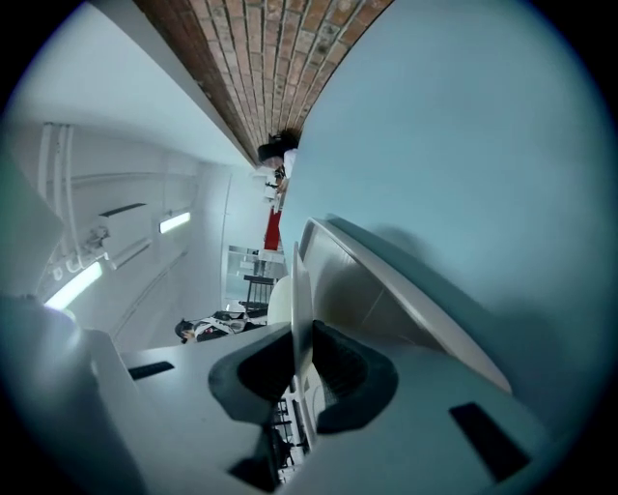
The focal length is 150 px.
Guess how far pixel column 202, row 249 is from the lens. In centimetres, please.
425.5 cm
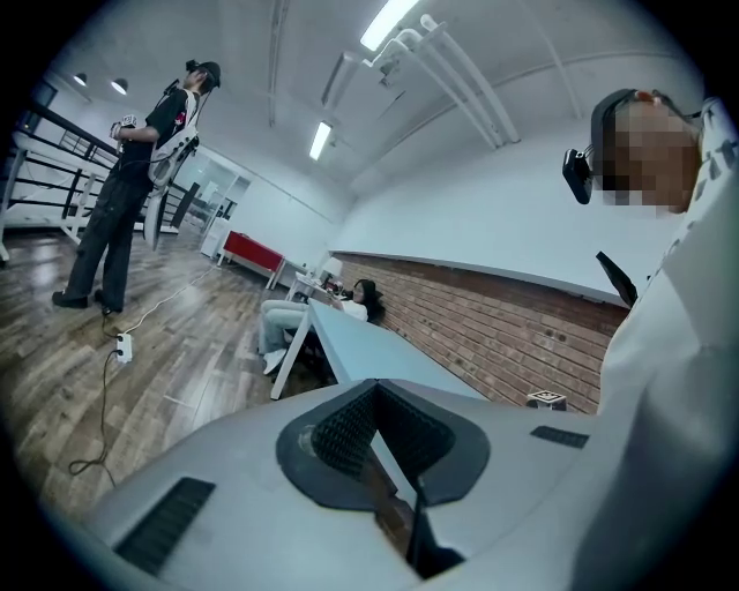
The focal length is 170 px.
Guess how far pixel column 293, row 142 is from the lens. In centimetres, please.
320.2 cm
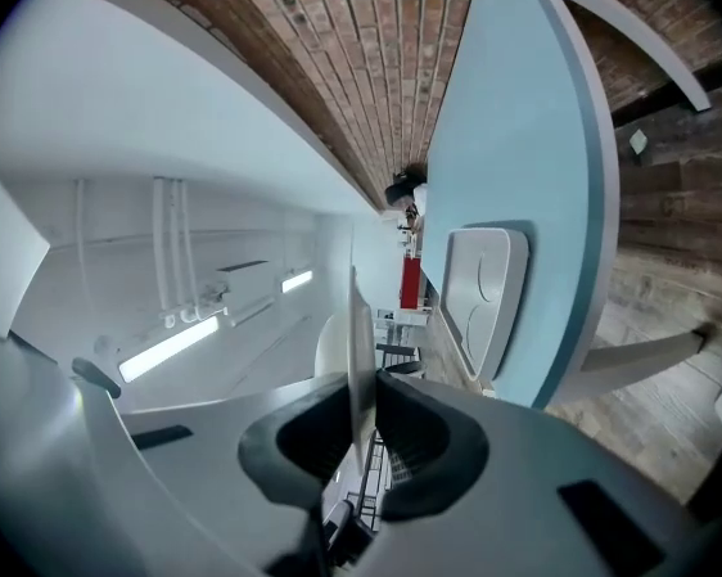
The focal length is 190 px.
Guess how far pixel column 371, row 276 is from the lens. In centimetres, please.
498.0 cm
